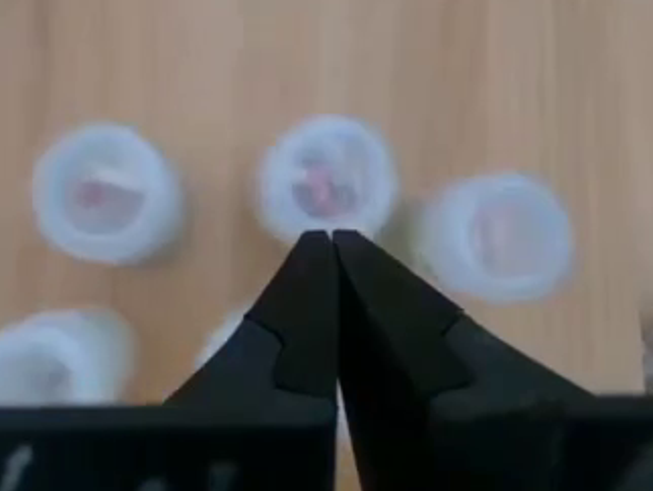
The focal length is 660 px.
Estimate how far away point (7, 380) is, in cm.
14.2
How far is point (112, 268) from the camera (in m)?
0.201
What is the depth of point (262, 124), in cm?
21.0
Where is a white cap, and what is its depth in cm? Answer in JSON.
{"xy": [106, 185], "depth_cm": 14.8}
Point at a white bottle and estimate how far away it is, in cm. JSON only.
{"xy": [57, 360], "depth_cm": 14.3}
